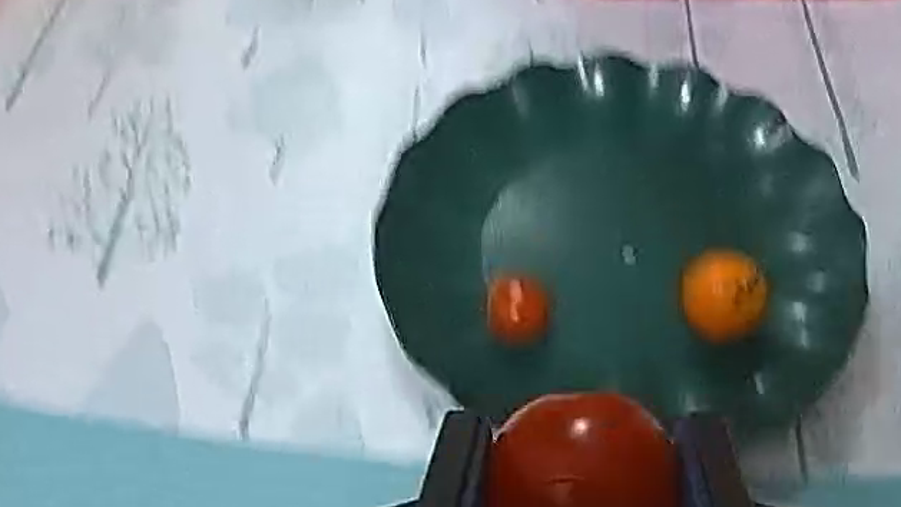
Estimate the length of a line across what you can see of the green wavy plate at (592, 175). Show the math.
True size ~ 24.2 cm
Edge pixels: (376, 230), (864, 252)
Apparent size = sqrt((864 - 376)**2 + (252 - 230)**2) = 488 px
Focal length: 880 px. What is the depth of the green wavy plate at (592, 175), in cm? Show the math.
Depth = focal length * true size / apparent size = 880 * 24.2 / 488 = 43.6 cm
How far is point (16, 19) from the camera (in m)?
0.534
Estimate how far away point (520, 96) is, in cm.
48.0
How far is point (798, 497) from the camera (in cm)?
37.3
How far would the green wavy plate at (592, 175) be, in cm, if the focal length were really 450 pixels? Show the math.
Depth = focal length * true size / apparent size = 450 * 24.2 / 488 = 22.3 cm
